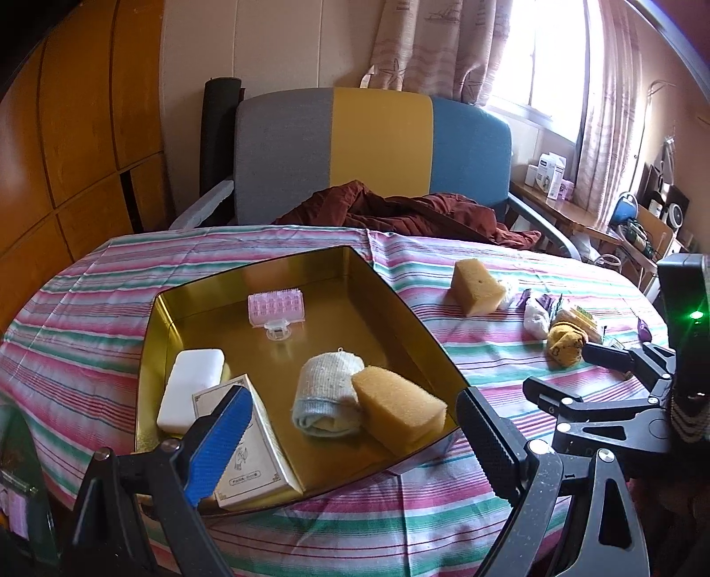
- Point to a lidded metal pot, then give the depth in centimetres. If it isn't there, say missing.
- missing
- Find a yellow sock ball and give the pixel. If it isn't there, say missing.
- column 566, row 349
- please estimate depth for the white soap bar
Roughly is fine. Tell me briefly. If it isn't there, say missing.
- Around 22 cm.
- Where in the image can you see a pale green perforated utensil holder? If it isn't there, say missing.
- missing
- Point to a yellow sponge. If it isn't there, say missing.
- column 397, row 411
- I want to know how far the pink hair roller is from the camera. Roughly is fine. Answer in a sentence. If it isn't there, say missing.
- The pink hair roller sits about 30 cm away.
